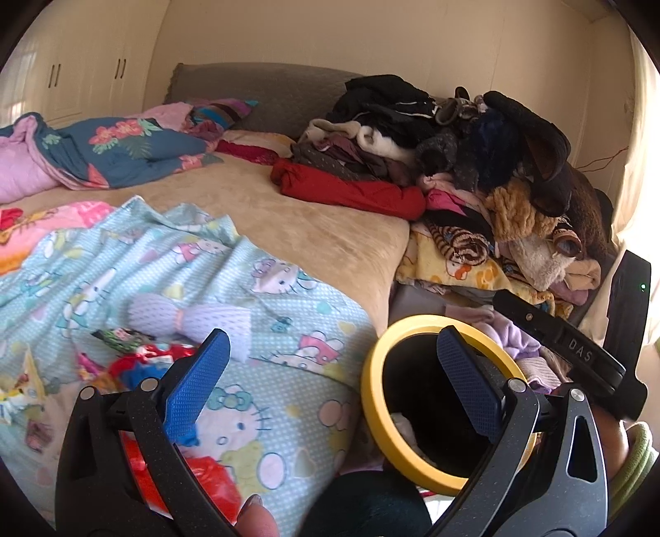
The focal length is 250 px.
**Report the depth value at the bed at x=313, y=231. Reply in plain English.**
About 59.7 cm from the camera.

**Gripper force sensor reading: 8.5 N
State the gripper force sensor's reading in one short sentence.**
The gripper force sensor reads 8.5 N.

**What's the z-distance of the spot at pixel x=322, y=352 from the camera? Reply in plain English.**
Somewhere near 29.3 cm.

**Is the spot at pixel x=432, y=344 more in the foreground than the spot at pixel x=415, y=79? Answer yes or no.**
Yes.

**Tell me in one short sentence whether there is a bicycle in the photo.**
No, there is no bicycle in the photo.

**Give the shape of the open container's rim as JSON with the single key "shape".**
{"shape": "round"}

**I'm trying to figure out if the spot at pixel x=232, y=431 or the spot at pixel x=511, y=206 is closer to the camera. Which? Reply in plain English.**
The spot at pixel x=232, y=431 is closer.

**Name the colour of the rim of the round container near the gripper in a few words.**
Yellow

